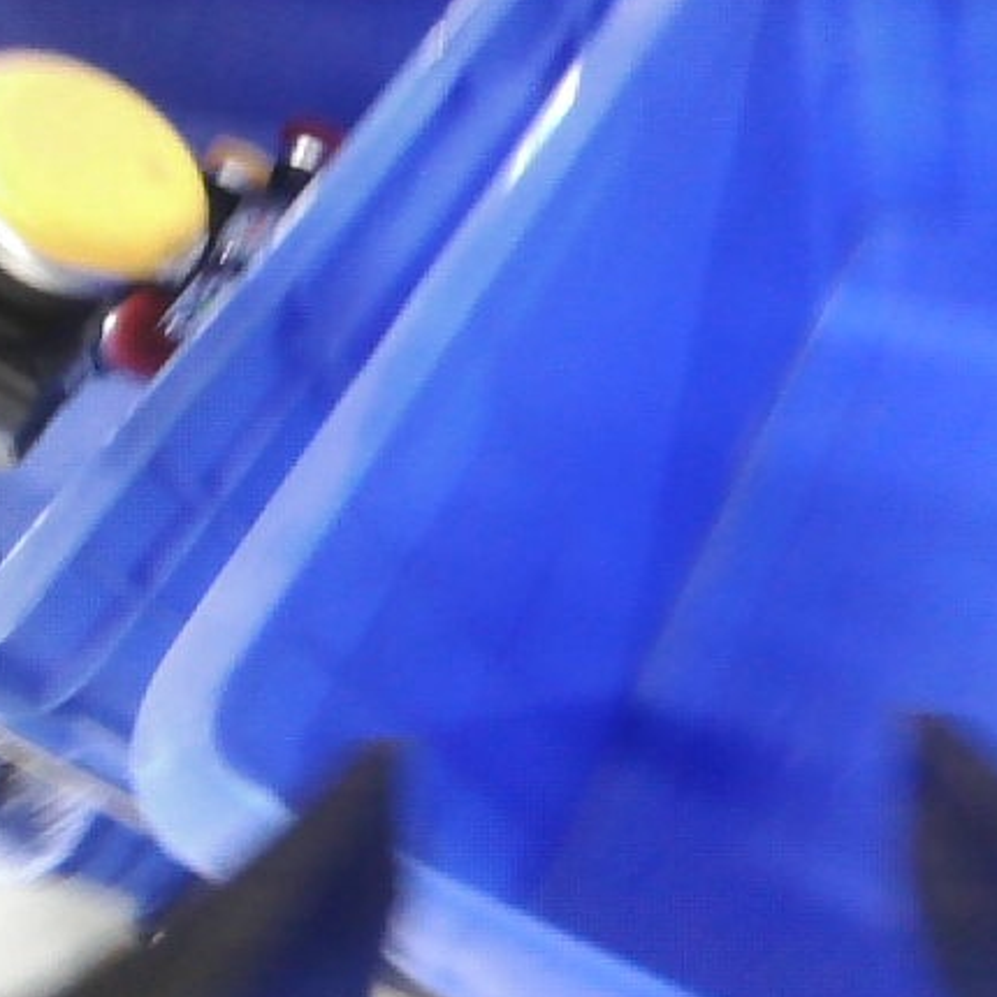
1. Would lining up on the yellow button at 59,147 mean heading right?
no
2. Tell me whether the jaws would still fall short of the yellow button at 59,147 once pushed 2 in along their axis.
yes
